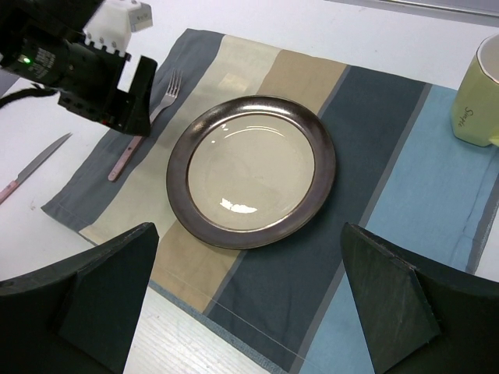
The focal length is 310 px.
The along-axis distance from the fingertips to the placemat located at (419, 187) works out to 15 cm.
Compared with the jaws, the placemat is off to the right.
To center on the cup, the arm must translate right.
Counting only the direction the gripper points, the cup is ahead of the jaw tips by 19 cm.
